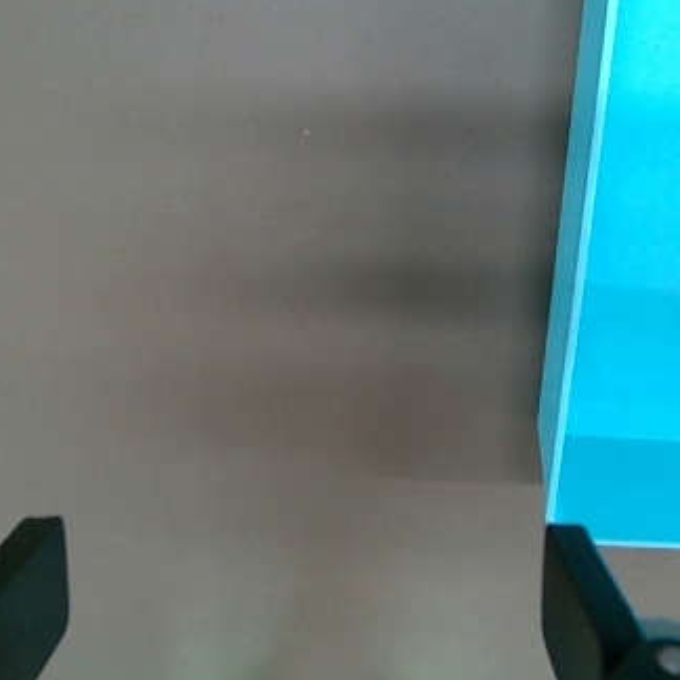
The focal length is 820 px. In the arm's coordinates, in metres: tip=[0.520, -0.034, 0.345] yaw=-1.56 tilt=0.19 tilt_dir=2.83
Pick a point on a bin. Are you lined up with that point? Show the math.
Bin: pixel (592, 456)
Spot straight below the gripper: (377, 178)
Offset right in the picture ≈ 0.138 m
Offset up in the picture ≈ -0.177 m
Picture right, in the arm's axes = (cos(yaw), sin(yaw)) = (cos(-1.56), sin(-1.56)) = (0.011, -1.000)
Picture up, in the arm's axes = (-sin(yaw), cos(yaw)) = (1.000, 0.011)
Move = offset right × picture right + offset up × picture up = 0.138 × (0.011, -1.000) + (-0.177) × (1.000, 0.011) = (-0.175, -0.140) m
New position = tip + move = (0.520, -0.034) + (-0.175, -0.140) = (0.345, -0.174) m
Distance to move = √((-0.175)² + (-0.140)²) = 0.224 m
Lined up (within 0.02 m)? 0.224 ≥ 0.02, so no
